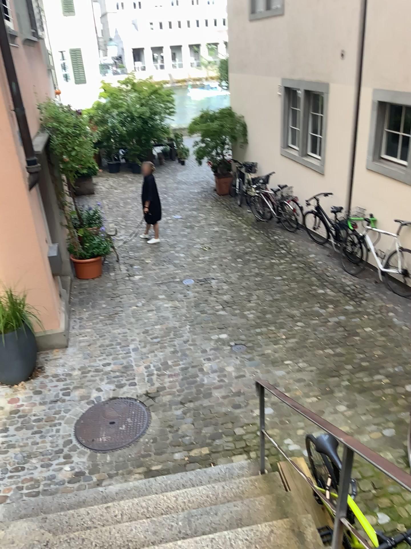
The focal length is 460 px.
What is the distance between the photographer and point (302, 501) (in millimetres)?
3092

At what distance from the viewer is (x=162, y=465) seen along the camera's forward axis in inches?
152

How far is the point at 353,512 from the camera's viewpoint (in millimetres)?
1926

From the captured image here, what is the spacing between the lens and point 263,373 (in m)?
4.72

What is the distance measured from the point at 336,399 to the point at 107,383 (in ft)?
7.73

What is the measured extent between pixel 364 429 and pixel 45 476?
2.76 m

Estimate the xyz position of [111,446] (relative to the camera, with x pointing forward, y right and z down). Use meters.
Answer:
(4.12, -0.85, 1.61)

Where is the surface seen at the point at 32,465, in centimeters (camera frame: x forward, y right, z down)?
(388, -147, 168)

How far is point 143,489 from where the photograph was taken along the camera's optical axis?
3555mm

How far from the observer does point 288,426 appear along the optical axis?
415 centimetres

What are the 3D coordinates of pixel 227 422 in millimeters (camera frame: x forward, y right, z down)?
(4281, 210, 1445)

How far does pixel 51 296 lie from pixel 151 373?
1.35 m

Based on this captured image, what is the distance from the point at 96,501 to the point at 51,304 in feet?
6.87

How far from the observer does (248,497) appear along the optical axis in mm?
3160

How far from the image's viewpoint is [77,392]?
4.78 m

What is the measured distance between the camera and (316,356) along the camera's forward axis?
16.4ft
